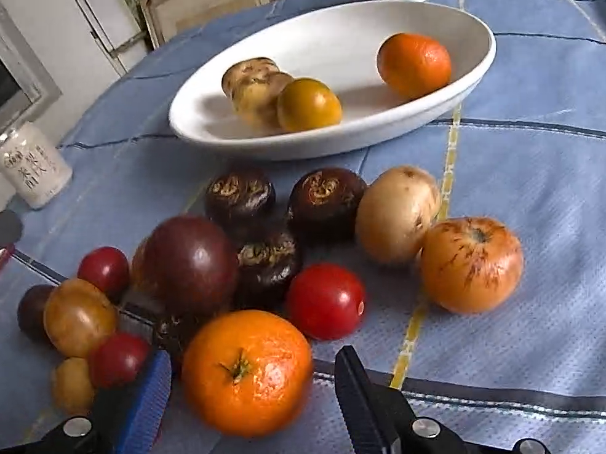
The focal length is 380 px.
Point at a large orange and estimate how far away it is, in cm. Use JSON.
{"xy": [246, 376], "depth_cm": 11.1}
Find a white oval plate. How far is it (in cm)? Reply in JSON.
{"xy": [335, 43], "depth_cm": 31.9}
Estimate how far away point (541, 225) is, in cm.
13.6
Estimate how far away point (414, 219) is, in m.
0.131
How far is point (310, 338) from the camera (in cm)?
15.2
